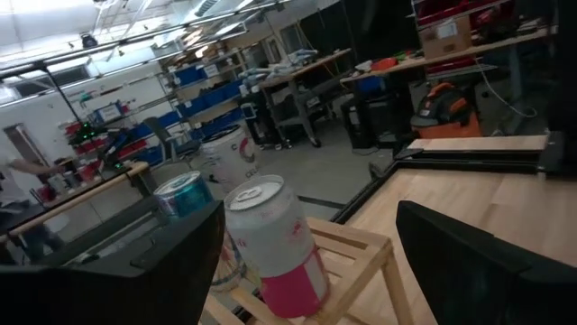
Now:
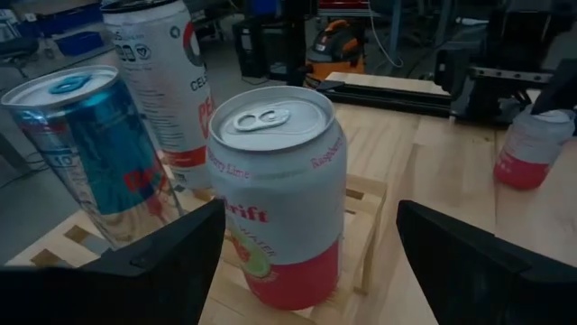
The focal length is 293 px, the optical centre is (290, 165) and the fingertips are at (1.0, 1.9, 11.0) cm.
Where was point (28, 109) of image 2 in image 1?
[162, 195]
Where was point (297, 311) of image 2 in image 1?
[293, 320]
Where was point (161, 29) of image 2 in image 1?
[227, 146]
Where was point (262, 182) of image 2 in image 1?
[245, 225]
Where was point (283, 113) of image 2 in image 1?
[258, 190]
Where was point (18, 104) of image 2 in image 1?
[159, 193]
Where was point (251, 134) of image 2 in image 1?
[242, 201]
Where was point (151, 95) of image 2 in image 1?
[224, 182]
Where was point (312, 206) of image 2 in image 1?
[272, 237]
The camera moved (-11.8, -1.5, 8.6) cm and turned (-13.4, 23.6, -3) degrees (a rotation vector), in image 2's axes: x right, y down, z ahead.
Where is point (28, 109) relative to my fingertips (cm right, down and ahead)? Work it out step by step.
Same point in image 1: (162, 195)
Lens distortion: small
Without the rotation = (162, 195) rotated by (13.4, -23.6, 3) degrees = (-29, 110)
Disparity in x = -29 − 28 = -57 px
Pixels from centre = -29 − 290 = -319 px
Depth = (focal length × move right − pixels from centre × move ahead) / disparity = (293 × (-11.8) − (-319) × 8.6) / (-57) = (-3457.4 − (-2743.4)) / (-57) = -714 / (-57) = 12.5 cm
Right of the camera = (x − centre x) × depth / focal length = (28 − 290) × 12.5 / 293 = -11.2 cm
Down from the camera = (y − centre y) × depth / focal length = (109 − 165) × 12.5 / 293 = -2.4 cm
From the fingertips = (right, down, depth) − fingertips = (-11.2, -2.4, 12.5) − (1.0, 1.9, 11.0) = (-12.2, -4.3, 1.5) cm
Between the fingers? no
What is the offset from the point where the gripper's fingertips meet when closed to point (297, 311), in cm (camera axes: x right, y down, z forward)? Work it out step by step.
Same point in image 1: (293, 320)
Lens distortion: small
Without the rotation = (293, 320) rotated by (13.4, -23.6, 3) degrees = (164, 246)
Disparity in x = 164 − 297 = -133 px
Pixels from centre = 164 − 290 = -126 px
Depth = (focal length × move right − pixels from centre × move ahead) / disparity = (293 × (-11.8) − (-126) × 8.6) / (-133) = (-3457.4 − (-1083.6)) / (-133) = -2373.8 / (-133) = 17.8 cm
Right of the camera = (x − centre x) × depth / focal length = (297 − 290) × 17.8 / 293 = 0.4 cm
Down from the camera = (y − centre y) × depth / focal length = (311 − 165) × 17.8 / 293 = 8.9 cm
From the fingertips = (right, down, depth) − fingertips = (0.4, 8.9, 17.8) − (1.0, 1.9, 11.0) = (-0.6, 7.0, 6.8) cm
Between the fingers? no
